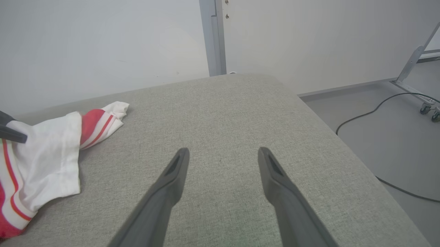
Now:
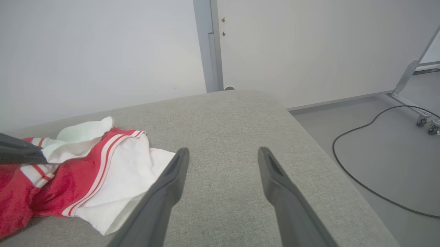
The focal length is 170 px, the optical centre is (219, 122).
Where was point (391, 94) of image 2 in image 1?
[395, 82]
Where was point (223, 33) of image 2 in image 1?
[226, 16]
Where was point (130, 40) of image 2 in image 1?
[132, 22]
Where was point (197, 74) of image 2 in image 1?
[201, 58]
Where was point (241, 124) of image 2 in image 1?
[249, 104]
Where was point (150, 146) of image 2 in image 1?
[157, 126]
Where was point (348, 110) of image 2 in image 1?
[351, 97]
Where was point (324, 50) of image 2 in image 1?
[329, 34]
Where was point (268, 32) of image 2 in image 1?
[272, 15]
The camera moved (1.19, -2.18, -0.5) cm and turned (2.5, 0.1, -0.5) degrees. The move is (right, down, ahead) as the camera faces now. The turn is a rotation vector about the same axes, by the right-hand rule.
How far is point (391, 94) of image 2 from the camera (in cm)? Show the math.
Same point in image 1: (395, 82)
Lens distortion: too large to triangulate
Depth by eye ≈ 90.5 cm
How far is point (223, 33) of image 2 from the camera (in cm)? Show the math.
Same point in image 1: (226, 16)
Lens distortion: small
With the camera's turn undone = (226, 16) rotated by (-2.5, -0.1, 0.5) degrees = (226, 26)
Disparity in y = 26 - 33 = -7 px, too small to triangulate
Depth by eye ≈ 51.2 cm
